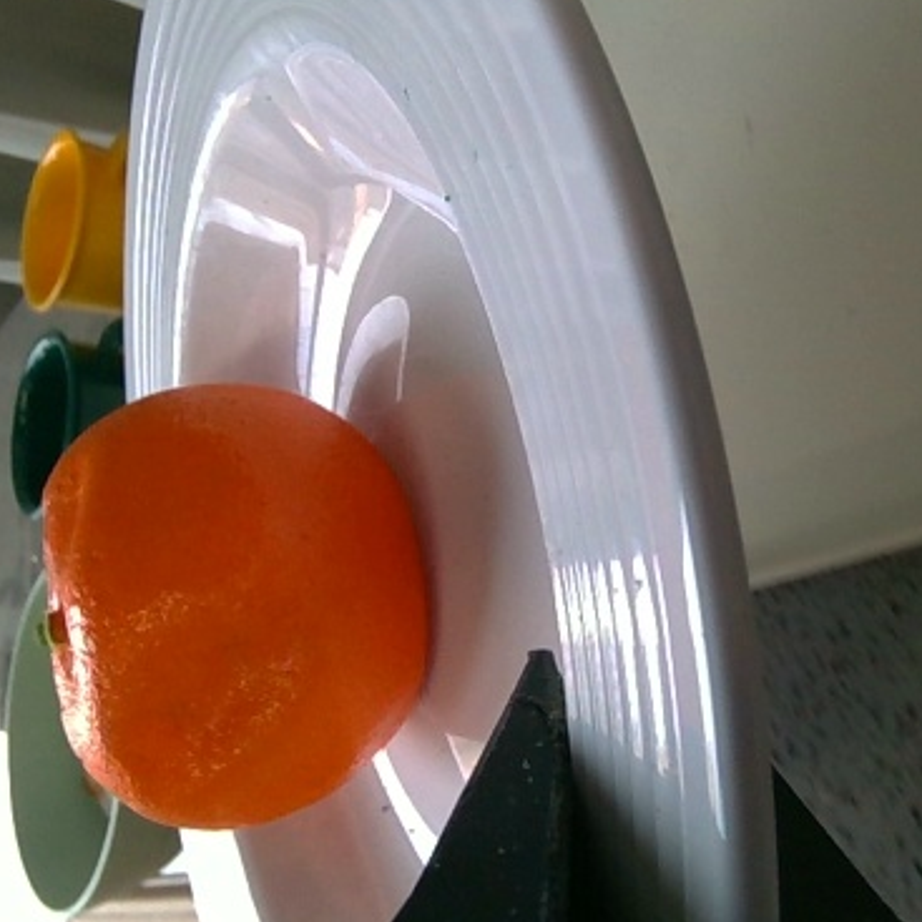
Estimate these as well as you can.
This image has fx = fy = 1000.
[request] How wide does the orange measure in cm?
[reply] 5.5 cm
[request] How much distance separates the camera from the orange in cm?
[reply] 14.5 cm
